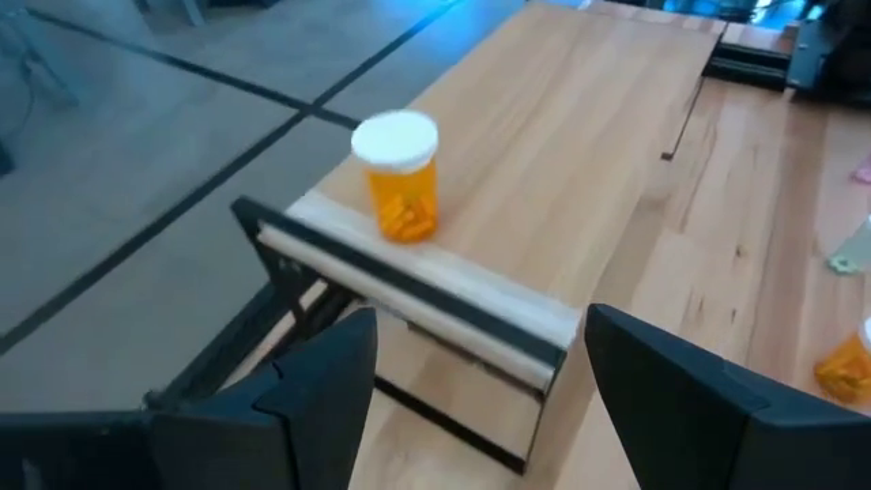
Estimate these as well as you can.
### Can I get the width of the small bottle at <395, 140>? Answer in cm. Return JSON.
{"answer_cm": 3.7}

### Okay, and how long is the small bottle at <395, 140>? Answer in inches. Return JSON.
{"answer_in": 2.9}

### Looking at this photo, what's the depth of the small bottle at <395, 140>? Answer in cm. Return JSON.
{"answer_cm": 22.8}

